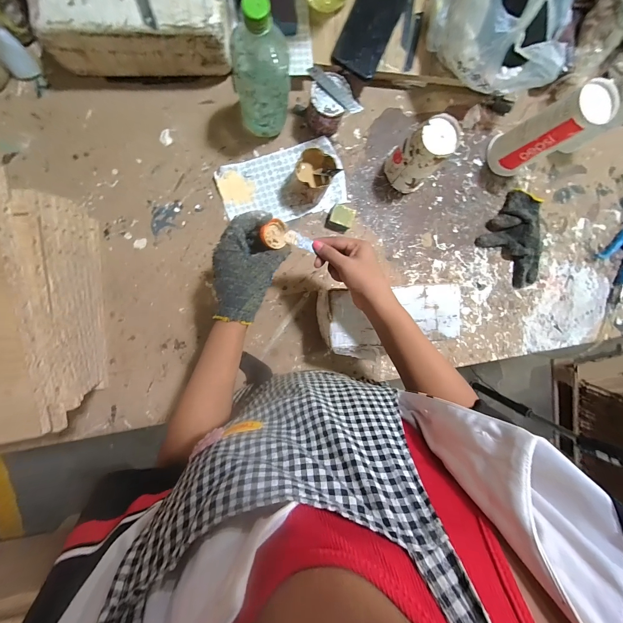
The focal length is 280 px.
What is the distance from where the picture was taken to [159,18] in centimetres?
38.6

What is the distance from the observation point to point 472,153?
22.35 inches

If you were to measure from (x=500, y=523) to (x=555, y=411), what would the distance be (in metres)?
1.916

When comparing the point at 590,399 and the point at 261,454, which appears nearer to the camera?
the point at 261,454

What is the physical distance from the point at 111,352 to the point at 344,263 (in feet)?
1.454

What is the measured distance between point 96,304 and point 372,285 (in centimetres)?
45.8

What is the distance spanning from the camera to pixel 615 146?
0.601m

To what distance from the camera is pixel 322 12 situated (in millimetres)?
476

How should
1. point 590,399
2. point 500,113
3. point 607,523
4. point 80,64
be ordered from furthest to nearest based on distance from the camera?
point 590,399
point 500,113
point 80,64
point 607,523

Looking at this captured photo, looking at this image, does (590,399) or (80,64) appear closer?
(80,64)

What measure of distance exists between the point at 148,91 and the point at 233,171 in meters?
0.188

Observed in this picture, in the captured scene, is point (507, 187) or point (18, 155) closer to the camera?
point (18, 155)

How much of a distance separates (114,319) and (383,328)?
46.4 centimetres

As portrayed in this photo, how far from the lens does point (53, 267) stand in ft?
1.295

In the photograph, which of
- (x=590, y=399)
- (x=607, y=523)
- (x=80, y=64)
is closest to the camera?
(x=607, y=523)

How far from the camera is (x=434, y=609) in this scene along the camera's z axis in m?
0.150

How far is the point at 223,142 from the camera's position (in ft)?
1.639

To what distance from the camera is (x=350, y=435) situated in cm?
25.7

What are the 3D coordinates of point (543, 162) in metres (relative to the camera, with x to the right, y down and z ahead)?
(0.482, -0.310, 0.588)

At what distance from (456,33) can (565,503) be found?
0.627m

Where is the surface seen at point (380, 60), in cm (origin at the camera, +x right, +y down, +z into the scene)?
(12.1, -44.0, 49.7)

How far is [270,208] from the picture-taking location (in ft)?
1.716

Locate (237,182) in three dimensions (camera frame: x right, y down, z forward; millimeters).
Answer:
(-132, -231, 508)
